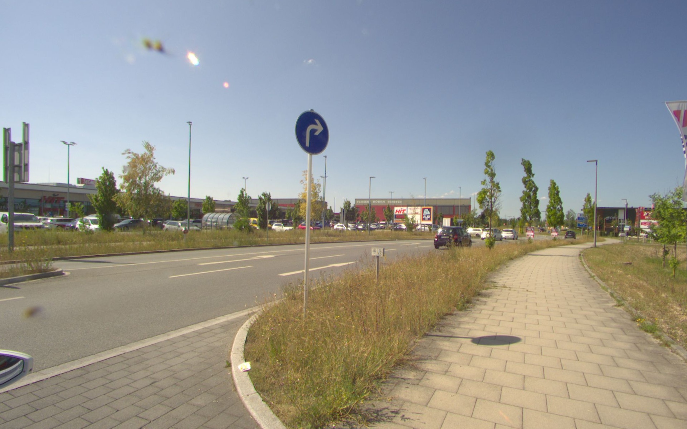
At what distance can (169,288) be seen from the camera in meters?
7.75

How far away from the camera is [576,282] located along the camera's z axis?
31.0 feet

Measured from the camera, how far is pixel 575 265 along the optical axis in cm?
1435

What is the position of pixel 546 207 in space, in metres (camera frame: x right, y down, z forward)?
(22.17, -1.45, 38.35)

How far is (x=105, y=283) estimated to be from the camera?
7.97 metres

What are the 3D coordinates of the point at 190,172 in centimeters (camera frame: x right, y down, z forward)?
(-1462, -447, 3354)

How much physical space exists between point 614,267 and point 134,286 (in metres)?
16.3

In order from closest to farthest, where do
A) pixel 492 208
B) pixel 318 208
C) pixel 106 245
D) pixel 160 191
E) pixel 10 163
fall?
pixel 10 163, pixel 106 245, pixel 492 208, pixel 160 191, pixel 318 208

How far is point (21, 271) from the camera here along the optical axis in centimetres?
831

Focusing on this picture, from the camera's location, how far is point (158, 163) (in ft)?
79.3

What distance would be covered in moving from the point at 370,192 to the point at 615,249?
1000 inches

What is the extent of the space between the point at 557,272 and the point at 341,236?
24380mm

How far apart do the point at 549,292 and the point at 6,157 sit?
18843 millimetres

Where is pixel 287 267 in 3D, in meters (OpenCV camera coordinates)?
(-1.92, 1.51, 11.86)

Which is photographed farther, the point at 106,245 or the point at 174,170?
the point at 174,170

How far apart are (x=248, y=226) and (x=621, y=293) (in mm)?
26785

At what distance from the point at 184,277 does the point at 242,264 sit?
3.12m

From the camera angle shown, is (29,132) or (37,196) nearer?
(29,132)

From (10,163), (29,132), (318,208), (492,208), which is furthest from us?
(318,208)

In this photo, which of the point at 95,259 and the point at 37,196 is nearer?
the point at 95,259

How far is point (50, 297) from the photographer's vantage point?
657 centimetres

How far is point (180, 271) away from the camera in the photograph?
10.1 meters

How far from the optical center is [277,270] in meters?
11.1
